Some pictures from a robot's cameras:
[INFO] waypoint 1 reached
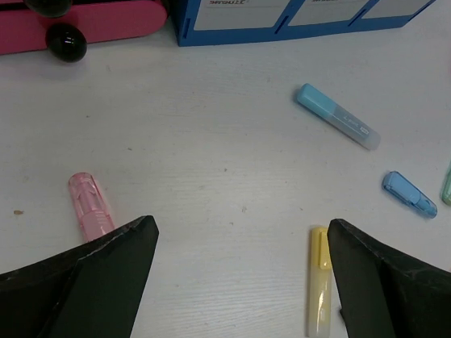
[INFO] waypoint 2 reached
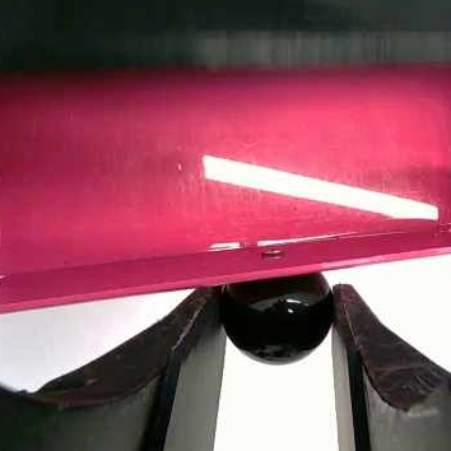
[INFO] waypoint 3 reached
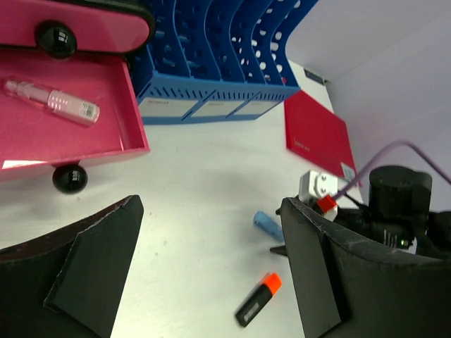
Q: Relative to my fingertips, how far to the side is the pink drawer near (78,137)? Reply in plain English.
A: 15 cm left to line up with the pink drawer near (78,137).
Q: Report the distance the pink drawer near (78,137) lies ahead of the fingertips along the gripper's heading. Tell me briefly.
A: 13 cm in the pointing direction.
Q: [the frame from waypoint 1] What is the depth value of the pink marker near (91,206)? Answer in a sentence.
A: The pink marker near (91,206) sits about 27 cm away.
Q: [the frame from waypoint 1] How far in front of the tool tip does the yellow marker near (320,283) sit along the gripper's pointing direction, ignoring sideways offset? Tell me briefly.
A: 5 cm ahead.
